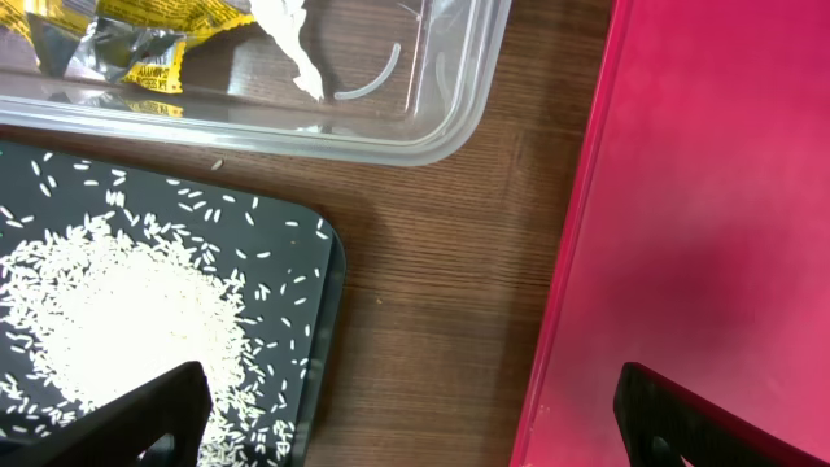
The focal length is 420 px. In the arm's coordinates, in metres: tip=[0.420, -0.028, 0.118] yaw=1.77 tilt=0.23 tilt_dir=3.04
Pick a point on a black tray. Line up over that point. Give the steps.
Black tray: at (304, 245)
Spot straight below the gripper: (396, 243)
Offset right in the image ≈ -0.047 m
Offset up in the image ≈ -0.001 m
Image right, in the arm's axes = (cos(yaw), sin(yaw)) = (cos(1.77), sin(1.77)) = (-0.198, 0.980)
Image up, in the arm's axes = (-sin(yaw), cos(yaw)) = (-0.980, -0.198)
Move = offset right * image right + offset up * image up = -0.047 * (-0.198, 0.980) + (-0.001) * (-0.980, -0.198) = (0.010, -0.046) m
Target = tip + move = (0.420, -0.028) + (0.010, -0.046) = (0.430, -0.074) m
Length of the move = sqrt(0.010^2 + (-0.046)^2) = 0.047 m
Lined up before the move (within 0.02 m)? 0.047 >= 0.02, so no
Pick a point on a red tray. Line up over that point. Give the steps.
Red tray: at (690, 291)
Spot straight below the gripper: (396, 243)
Offset right in the image ≈ 0.169 m
Offset up in the image ≈ -0.030 m
Image right, in the arm's axes = (cos(yaw), sin(yaw)) = (cos(1.77), sin(1.77)) = (-0.198, 0.980)
Image up, in the arm's axes = (-sin(yaw), cos(yaw)) = (-0.980, -0.198)
Move = offset right * image right + offset up * image up = 0.169 * (-0.198, 0.980) + (-0.030) * (-0.980, -0.198) = (-0.004, 0.172) m
Target = tip + move = (0.420, -0.028) + (-0.004, 0.172) = (0.416, 0.144) m
Length of the move = sqrt((-0.004)^2 + 0.172^2) = 0.172 m
Lined up before the move (within 0.02 m)? 0.172 >= 0.02, so no
